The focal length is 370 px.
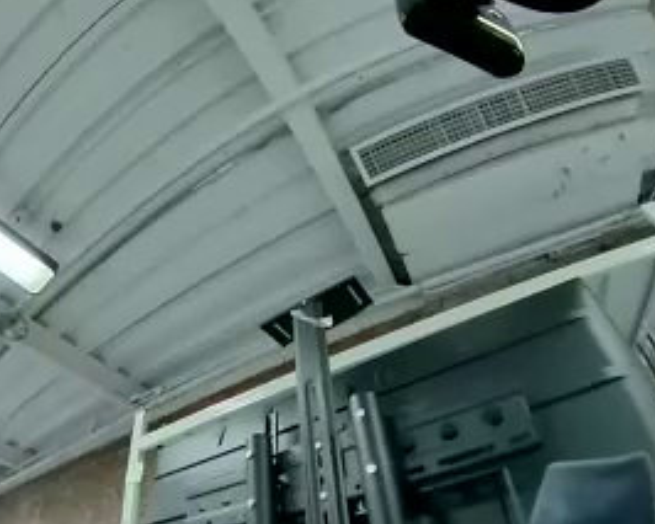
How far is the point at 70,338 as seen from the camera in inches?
85.38

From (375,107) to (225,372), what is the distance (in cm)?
164.4

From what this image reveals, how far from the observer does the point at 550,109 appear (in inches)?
55.99

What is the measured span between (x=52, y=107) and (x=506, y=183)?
186.7 cm

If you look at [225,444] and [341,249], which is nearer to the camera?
[225,444]

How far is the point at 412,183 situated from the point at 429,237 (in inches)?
10.27

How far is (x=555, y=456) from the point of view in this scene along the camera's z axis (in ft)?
1.446

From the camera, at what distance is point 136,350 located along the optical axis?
231.6cm

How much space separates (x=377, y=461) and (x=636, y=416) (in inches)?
15.54

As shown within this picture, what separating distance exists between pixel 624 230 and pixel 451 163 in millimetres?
925

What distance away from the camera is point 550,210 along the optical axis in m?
1.643

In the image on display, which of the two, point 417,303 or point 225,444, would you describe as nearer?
point 225,444

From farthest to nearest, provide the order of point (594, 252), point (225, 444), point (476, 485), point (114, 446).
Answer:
point (114, 446), point (594, 252), point (225, 444), point (476, 485)

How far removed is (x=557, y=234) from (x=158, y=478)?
1916 millimetres

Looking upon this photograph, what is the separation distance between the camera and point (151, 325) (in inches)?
87.00

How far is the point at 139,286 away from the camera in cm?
202.1

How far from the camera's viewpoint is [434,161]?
153.1cm

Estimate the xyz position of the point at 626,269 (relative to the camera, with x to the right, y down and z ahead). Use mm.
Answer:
(823, -42, 922)

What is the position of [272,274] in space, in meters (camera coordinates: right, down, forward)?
(-0.302, 0.061, 2.088)

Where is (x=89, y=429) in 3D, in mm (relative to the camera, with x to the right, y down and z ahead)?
(-1885, 1169, 2398)

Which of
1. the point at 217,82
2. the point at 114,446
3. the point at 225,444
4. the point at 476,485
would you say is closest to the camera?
the point at 476,485

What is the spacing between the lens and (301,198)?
1847 mm

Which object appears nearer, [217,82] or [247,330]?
[217,82]
